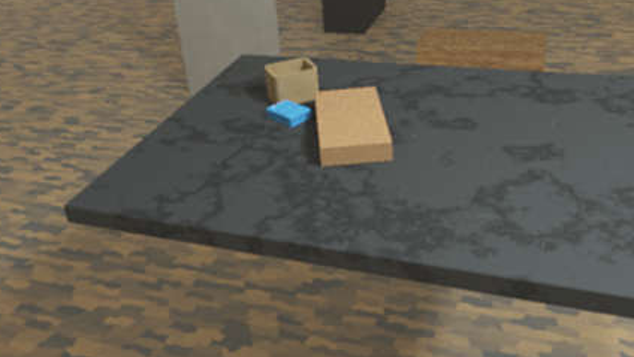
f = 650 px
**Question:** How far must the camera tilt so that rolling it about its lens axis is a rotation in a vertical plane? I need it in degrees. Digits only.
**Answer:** 32

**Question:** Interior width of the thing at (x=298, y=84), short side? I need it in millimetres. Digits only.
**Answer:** 53

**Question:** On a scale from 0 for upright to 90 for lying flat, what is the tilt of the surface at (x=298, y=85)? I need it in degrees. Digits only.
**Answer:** 0

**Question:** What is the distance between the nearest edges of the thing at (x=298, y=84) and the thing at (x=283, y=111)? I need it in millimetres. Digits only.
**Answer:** 11

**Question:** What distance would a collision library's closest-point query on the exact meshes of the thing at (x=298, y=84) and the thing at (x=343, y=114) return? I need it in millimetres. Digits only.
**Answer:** 34

